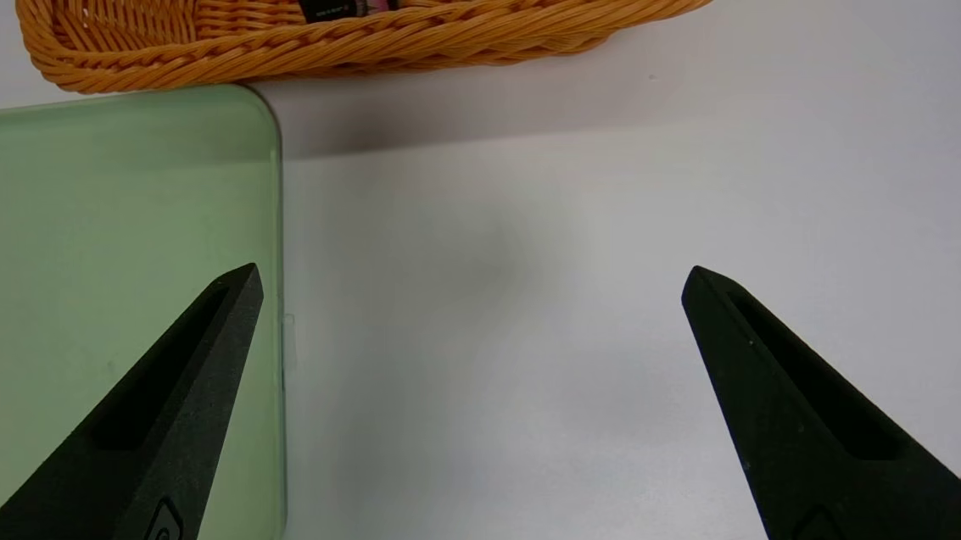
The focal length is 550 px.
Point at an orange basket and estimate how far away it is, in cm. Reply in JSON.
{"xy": [224, 53], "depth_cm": 22.1}
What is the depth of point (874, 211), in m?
0.253
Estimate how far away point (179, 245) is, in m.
0.312
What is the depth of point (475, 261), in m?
0.284
